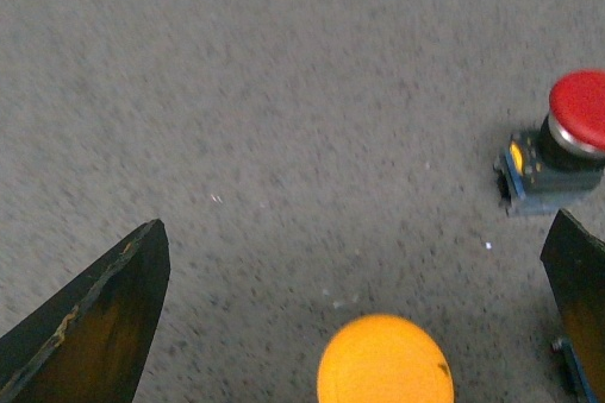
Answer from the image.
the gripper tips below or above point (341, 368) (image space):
above
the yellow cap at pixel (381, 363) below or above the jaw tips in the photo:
below
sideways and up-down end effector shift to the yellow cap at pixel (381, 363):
right: 13 millimeters, then down: 55 millimeters
